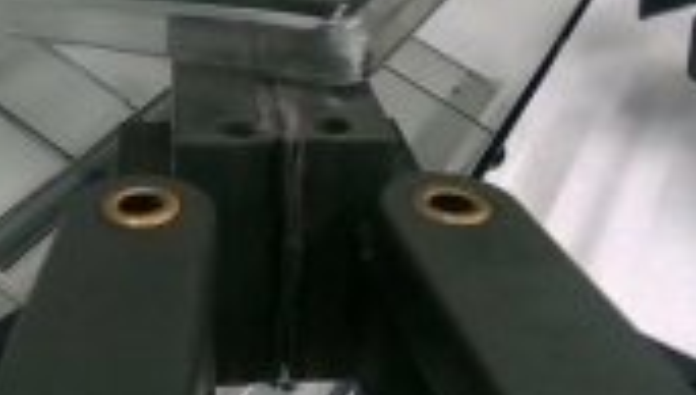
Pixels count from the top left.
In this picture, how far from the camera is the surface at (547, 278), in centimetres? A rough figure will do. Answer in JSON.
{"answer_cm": 7}
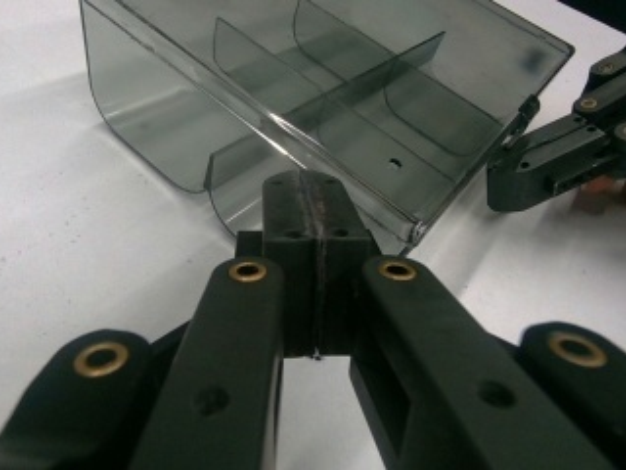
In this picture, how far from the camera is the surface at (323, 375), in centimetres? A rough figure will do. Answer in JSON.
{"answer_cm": 20}
